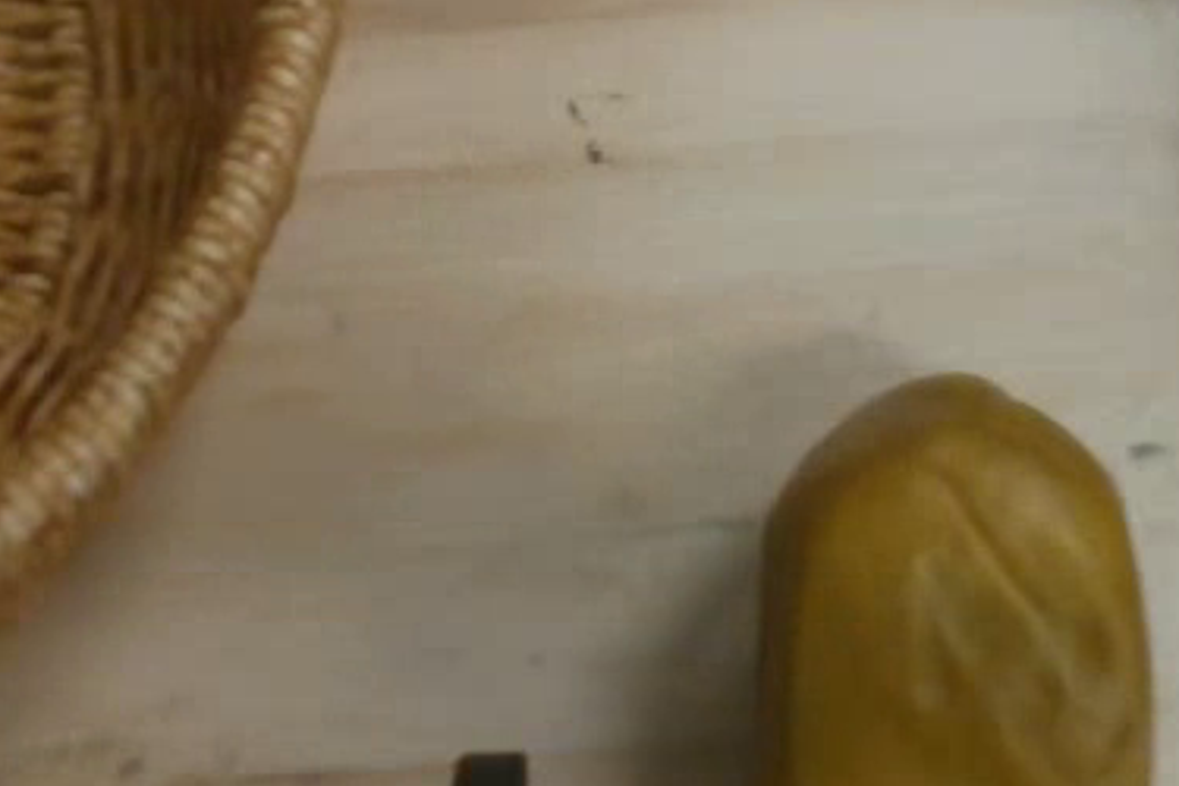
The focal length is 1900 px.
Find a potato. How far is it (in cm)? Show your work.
Position in the image: (954, 614)
Edges: (765, 730), (1149, 730)
Size in pixels = 1149 - 765 = 384 px
Real size ≈ 4.6 cm
Distance = focal length * real size / size in pixels = 1900 * 4.6 / 384 = 22.8 cm
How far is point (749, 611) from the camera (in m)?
0.285
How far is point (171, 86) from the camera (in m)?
0.296
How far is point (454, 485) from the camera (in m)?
0.289
